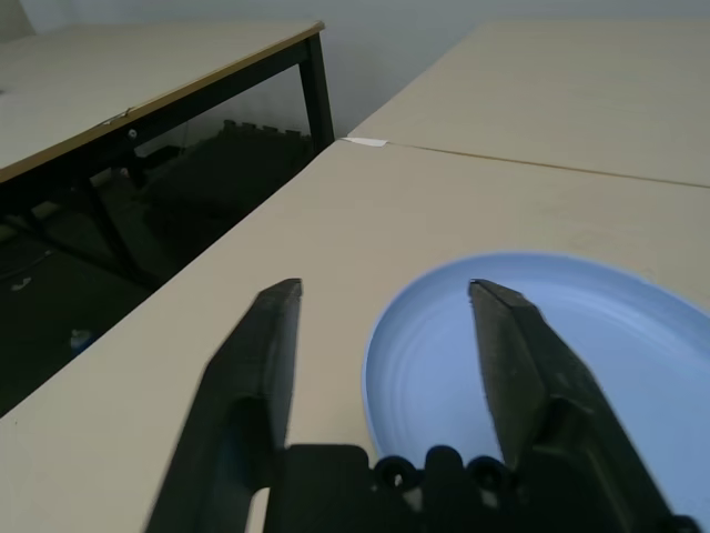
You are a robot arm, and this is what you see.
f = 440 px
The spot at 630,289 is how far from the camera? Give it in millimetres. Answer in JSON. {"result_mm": 246}
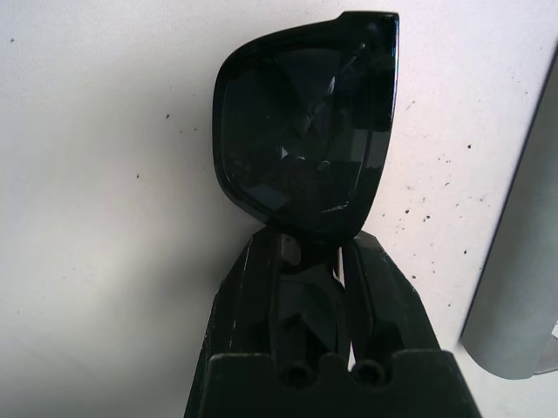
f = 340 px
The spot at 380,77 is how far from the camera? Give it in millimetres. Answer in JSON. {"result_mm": 90}
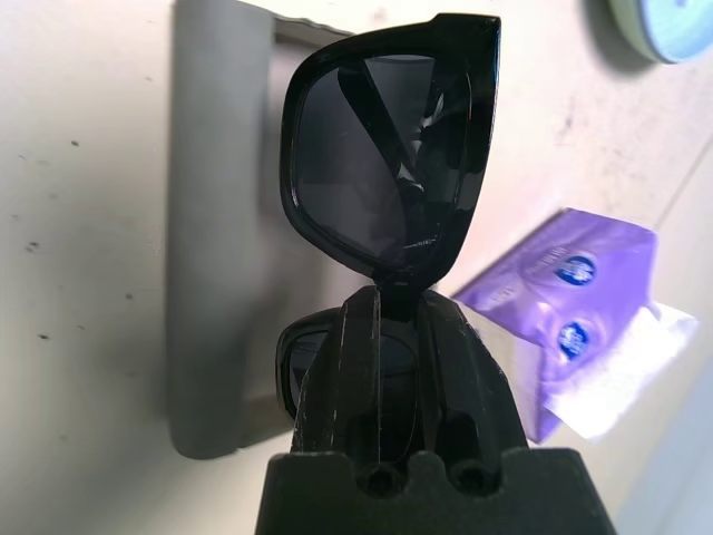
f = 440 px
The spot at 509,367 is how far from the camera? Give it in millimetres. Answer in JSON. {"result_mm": 249}
